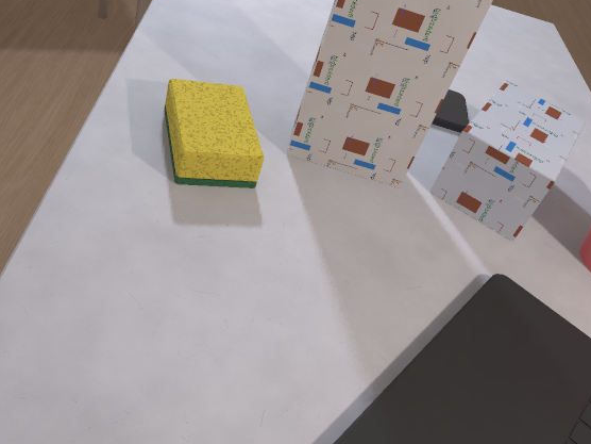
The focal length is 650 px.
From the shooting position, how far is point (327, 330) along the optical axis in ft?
1.36

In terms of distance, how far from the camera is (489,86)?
0.74m

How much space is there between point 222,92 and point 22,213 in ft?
3.03

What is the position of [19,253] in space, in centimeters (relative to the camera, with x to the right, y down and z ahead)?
(-16.7, 1.9, 39.1)

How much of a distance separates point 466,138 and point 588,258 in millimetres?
145

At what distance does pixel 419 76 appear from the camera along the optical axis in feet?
1.56

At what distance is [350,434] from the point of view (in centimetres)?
35.0

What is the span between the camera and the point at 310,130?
51.8 centimetres

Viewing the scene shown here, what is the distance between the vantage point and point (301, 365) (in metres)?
0.39

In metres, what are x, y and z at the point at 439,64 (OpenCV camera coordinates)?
(0.105, -0.114, 0.468)

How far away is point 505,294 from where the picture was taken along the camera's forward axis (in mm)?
467

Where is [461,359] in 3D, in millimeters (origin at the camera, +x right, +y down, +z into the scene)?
(106, 87, 411)

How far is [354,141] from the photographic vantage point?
0.52m

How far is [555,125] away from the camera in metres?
0.56

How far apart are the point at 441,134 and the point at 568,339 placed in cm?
24.9

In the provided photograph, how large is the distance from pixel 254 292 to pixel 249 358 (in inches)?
2.02
